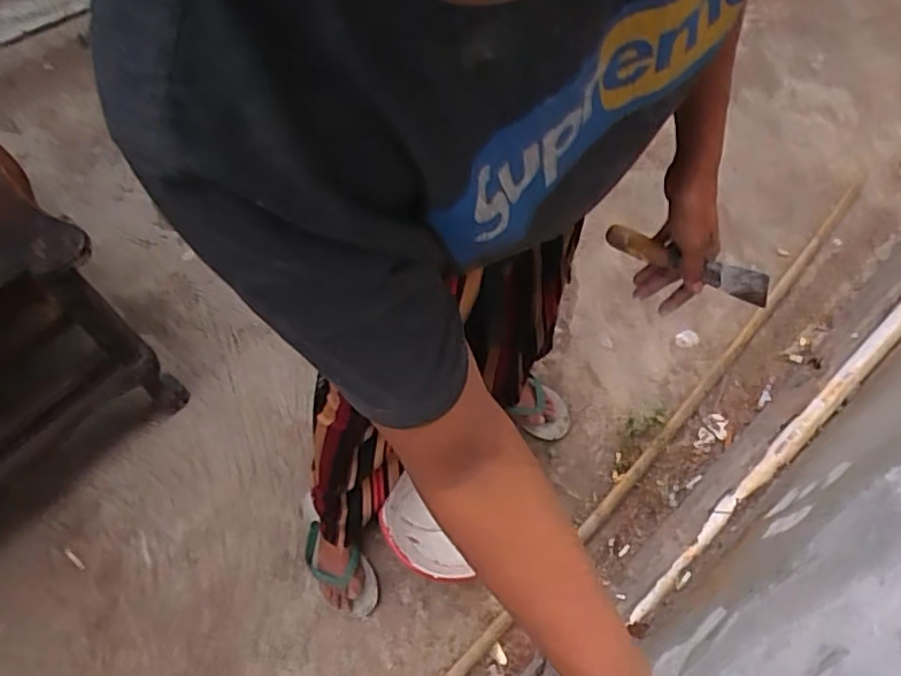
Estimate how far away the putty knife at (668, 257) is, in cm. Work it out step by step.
Edges: (607, 229), (768, 292)
Actual size across the view ≈ 16.7 cm
Size in pixels = √((768 − 607)² + (292 − 229)²) = 173 px
Focal length ≈ 650 px
Distance = focal length × actual size / size in pixels = 650 × 16.7 / 173 = 62.7 cm
